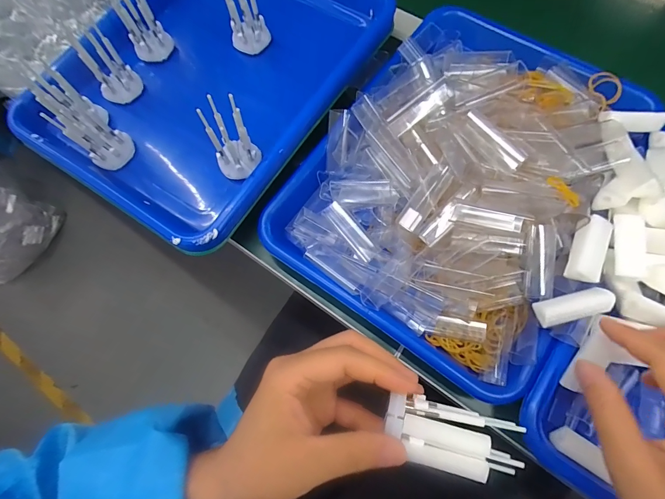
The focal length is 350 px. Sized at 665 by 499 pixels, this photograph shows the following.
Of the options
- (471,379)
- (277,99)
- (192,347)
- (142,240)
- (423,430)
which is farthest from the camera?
(192,347)

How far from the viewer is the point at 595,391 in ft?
0.69

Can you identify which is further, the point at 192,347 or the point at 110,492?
the point at 192,347

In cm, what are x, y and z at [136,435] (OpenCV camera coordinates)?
(-12.8, 12.1, 22.9)

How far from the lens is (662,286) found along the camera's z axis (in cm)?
23.1

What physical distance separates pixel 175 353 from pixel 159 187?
0.95 metres

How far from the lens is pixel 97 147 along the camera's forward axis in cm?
31.6

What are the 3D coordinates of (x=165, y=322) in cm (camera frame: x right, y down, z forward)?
(-52.2, 23.0, 109.3)

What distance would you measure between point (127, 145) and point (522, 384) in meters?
0.40

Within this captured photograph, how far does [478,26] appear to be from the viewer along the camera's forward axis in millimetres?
363

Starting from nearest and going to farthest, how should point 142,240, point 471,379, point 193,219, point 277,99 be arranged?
point 471,379 → point 193,219 → point 277,99 → point 142,240

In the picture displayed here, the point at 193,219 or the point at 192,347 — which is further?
the point at 192,347

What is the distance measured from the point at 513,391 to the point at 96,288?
3.928ft

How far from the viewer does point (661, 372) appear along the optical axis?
186mm

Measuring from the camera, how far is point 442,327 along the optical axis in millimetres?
289

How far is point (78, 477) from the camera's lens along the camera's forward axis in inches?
8.98

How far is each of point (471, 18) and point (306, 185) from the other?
0.25 meters

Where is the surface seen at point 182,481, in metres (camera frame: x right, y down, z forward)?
(-0.089, 0.137, 0.207)

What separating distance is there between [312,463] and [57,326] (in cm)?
129.4

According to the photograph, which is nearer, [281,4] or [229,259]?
[281,4]

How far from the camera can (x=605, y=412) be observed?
7.94 inches

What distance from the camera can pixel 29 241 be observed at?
1.08m

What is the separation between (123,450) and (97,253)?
3.465ft
